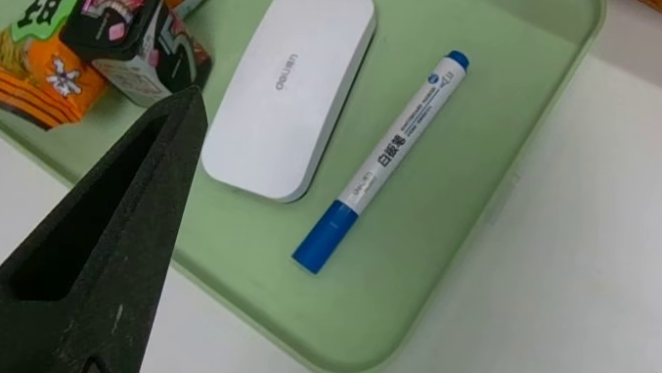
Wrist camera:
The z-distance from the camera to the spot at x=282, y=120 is 34 centimeters.
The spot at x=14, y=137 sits 41 centimeters from the camera.
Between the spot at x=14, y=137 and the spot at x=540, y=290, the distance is 33 centimeters.
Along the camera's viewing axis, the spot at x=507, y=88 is 35 centimeters out.
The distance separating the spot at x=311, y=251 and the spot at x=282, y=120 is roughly 7 centimeters.
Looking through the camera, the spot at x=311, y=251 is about 33 centimeters away.
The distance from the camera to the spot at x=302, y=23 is 36 centimeters.
